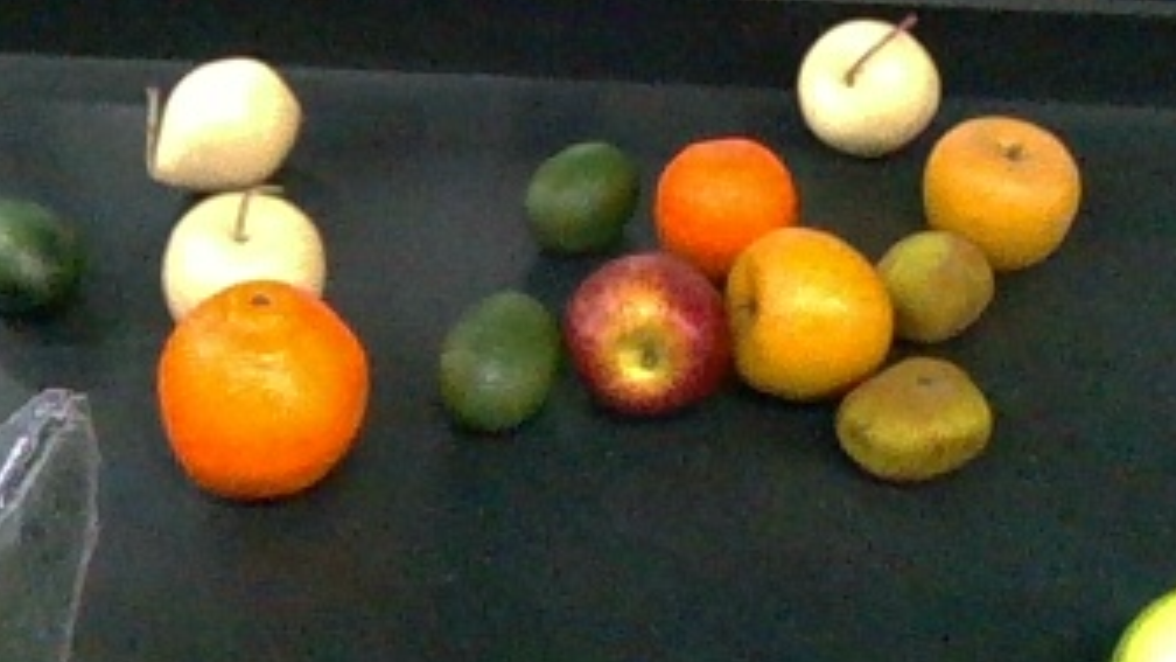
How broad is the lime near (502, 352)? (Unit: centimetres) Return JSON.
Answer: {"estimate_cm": 5.8}
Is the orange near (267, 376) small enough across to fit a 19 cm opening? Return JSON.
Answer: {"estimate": true}
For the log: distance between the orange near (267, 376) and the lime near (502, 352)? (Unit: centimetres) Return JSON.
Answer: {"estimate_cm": 12.2}
